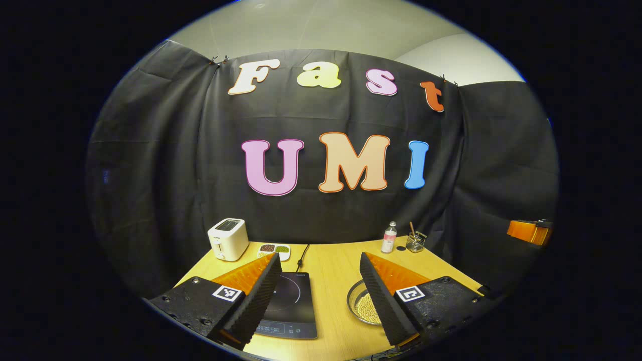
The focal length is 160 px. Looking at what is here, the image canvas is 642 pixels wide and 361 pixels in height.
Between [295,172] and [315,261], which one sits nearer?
[315,261]

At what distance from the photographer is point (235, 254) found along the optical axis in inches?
21.56

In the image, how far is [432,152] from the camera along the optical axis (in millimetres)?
771

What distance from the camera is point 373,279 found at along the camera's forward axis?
94 millimetres

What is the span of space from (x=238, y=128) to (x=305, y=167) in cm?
40.6

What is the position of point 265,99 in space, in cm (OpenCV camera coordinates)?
(-28.3, -48.4, 65.5)

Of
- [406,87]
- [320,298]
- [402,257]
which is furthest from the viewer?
[406,87]

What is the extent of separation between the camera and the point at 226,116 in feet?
2.126

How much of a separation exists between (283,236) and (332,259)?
0.930ft

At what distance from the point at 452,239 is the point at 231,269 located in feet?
4.174

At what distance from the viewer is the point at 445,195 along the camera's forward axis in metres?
0.795

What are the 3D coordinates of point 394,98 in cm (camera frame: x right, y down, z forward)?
(41.0, -55.0, 70.9)

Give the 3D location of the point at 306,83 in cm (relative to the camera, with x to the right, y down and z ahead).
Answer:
(-7.7, -57.6, 65.6)

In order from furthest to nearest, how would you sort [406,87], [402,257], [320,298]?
[406,87]
[402,257]
[320,298]

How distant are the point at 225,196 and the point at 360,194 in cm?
68.3

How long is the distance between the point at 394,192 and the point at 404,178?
0.332 ft

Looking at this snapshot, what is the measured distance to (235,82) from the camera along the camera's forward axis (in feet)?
2.025

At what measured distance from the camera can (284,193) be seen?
0.734 metres

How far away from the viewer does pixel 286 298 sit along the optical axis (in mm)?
343

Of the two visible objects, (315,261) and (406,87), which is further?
(406,87)

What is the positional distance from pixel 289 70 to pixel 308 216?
88.8 cm

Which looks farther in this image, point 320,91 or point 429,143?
point 429,143

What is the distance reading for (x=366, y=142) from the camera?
0.725 metres
